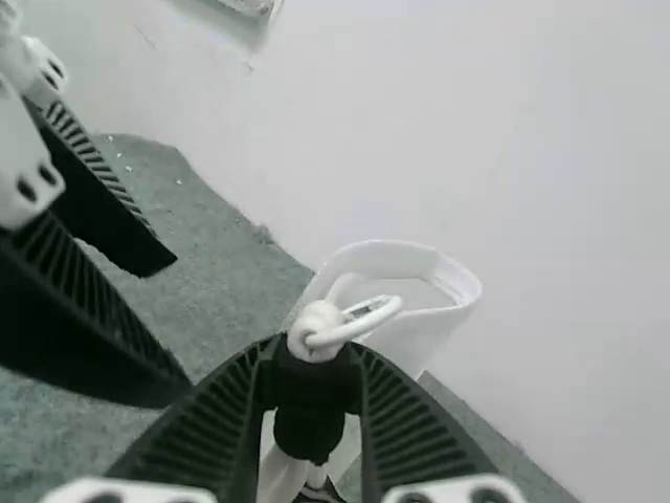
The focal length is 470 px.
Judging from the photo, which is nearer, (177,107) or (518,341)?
(518,341)

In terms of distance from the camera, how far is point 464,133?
0.50 m

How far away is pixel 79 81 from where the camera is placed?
859mm

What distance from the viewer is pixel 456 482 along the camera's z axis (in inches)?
3.08

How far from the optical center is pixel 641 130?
0.42 m

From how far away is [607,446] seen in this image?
1.476 ft

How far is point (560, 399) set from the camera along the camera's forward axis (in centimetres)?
47.0

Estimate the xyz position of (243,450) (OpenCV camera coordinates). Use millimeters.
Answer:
(-19, 38, 90)

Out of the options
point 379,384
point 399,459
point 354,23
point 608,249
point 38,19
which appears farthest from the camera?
point 38,19

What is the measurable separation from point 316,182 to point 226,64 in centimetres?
22.7

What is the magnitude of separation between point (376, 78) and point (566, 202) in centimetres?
25.2

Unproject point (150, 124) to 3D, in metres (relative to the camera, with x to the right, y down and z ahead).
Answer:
(-0.315, -0.206, 0.765)

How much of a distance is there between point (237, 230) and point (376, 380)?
20.98 inches

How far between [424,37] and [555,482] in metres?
0.48

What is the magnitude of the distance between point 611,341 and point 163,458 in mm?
457

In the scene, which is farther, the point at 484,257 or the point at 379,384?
the point at 484,257

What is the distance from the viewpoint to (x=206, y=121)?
2.286 feet

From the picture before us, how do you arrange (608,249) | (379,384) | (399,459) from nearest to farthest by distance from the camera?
(399,459)
(379,384)
(608,249)

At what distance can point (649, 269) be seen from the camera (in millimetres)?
420

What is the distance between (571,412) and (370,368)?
1.408 feet

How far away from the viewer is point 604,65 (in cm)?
42.8

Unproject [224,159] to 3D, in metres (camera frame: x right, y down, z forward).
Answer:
(-0.175, -0.134, 0.685)

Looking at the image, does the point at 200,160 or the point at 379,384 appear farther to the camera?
the point at 200,160
